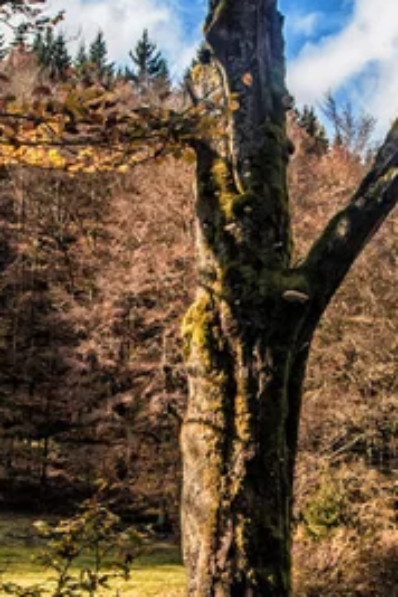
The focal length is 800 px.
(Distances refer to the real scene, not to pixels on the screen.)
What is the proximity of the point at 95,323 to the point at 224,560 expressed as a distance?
22536 mm

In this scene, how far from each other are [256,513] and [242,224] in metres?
1.69

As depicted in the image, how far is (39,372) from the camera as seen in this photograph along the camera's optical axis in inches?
1211

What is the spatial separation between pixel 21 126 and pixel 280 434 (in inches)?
87.2

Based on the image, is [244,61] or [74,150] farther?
[244,61]

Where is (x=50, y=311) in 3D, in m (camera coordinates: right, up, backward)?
(-5.62, -0.53, -31.10)

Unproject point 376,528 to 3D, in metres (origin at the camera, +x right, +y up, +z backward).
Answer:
(3.71, -4.80, -16.36)

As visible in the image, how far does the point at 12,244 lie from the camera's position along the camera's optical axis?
3072 cm

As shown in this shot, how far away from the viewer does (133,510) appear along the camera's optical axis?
26.1 m

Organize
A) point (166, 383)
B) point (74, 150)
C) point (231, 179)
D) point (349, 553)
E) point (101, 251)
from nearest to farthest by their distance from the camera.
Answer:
point (74, 150) → point (231, 179) → point (349, 553) → point (166, 383) → point (101, 251)

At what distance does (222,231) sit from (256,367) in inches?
34.1

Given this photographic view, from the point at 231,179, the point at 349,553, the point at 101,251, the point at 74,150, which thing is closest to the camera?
the point at 74,150

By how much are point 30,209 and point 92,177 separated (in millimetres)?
2967

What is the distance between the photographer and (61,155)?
4.13 meters

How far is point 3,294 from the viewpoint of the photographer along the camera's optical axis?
31724 millimetres

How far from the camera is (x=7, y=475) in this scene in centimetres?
2837

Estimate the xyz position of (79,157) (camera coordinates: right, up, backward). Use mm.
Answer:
(-583, 691, -4052)

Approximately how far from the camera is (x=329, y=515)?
1578 cm

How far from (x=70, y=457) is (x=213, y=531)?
23479mm

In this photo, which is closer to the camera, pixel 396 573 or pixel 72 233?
pixel 396 573

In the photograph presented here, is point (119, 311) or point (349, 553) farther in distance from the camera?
point (119, 311)

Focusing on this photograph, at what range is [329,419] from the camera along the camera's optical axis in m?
19.2

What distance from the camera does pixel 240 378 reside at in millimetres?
4591
